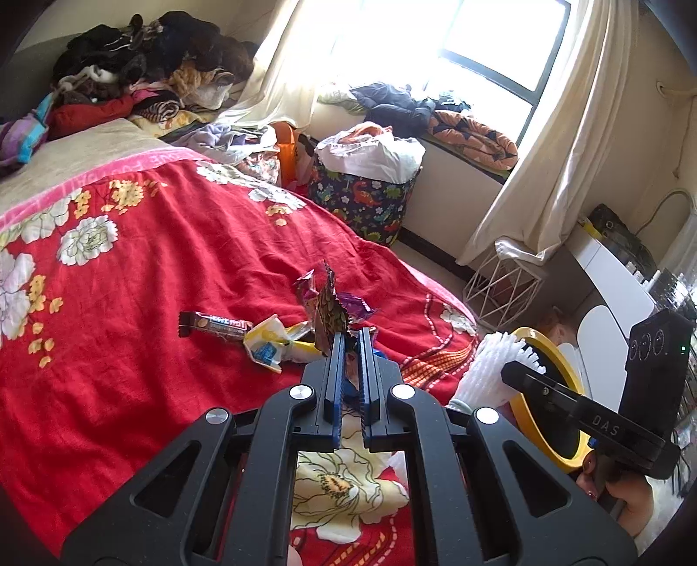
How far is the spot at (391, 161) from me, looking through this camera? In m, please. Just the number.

1.059

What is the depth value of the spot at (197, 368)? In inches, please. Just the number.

7.2

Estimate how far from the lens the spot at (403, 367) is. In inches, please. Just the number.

11.0

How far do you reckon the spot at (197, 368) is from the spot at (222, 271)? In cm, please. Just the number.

13.7

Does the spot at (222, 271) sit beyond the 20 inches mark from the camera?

no

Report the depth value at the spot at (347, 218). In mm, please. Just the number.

1247

